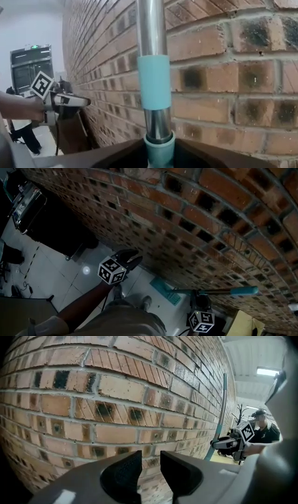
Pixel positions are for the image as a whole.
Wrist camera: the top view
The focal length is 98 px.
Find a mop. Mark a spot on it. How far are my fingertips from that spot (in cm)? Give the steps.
Where the fingertips would meet: at (155, 138), depth ≈ 10.7 cm
Mop: at (152, 58), depth ≈ 6.9 cm
Ahead = object depth - fingertip depth = 6.9 - 10.7 = -3.8 cm
Right of the fingertips ≈ 0.0 cm
Down from the fingertips ≈ -7.7 cm
Distance = √(ahead² + right² + down²) = √((-3.8)² + 0.0² + (-7.7)²) = 8.6 cm
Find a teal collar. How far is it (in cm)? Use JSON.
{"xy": [160, 145], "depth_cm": 8.4}
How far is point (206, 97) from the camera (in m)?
0.17
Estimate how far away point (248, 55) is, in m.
0.11
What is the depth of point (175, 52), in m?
0.18
